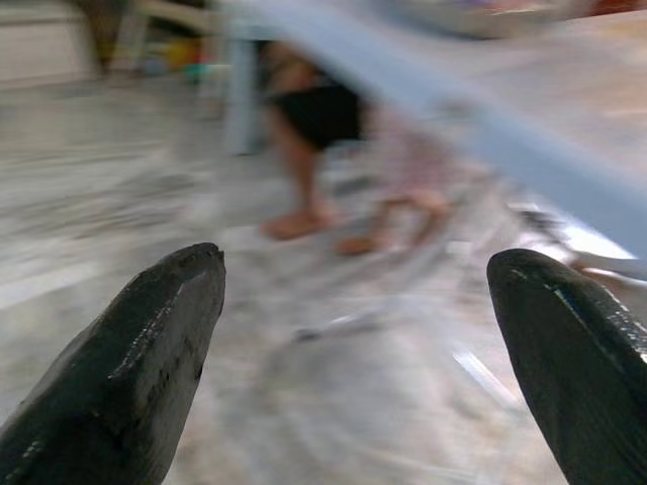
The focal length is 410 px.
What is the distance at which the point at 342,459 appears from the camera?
0.814 m

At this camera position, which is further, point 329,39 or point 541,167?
point 329,39

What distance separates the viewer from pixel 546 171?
0.856ft

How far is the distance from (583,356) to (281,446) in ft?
2.828

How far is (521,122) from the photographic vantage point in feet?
0.875

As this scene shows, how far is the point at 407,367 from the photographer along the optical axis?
3.117ft

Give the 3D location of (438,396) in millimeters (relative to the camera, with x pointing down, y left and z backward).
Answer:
(350, -254, -911)

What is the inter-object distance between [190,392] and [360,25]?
36.7 cm

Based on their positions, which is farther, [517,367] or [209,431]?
[209,431]

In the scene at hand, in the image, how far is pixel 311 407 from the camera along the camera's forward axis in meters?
0.868

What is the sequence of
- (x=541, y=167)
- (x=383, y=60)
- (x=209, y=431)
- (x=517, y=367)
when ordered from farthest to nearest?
(x=209, y=431)
(x=383, y=60)
(x=541, y=167)
(x=517, y=367)

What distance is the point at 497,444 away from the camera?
2.802 ft

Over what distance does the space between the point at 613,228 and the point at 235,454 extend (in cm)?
79.1

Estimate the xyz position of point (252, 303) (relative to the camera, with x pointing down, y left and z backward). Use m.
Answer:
(0.162, 0.179, -1.028)

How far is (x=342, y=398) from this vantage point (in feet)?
2.906

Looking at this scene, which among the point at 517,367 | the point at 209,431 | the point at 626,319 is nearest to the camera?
the point at 626,319

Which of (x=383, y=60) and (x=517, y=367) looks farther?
(x=383, y=60)

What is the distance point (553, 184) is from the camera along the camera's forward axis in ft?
0.851

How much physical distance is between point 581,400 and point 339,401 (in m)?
0.876

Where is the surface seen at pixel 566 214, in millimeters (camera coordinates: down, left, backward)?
(-15, -153, -258)

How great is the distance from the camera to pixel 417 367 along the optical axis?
95.3 centimetres

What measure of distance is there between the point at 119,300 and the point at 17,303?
1135mm
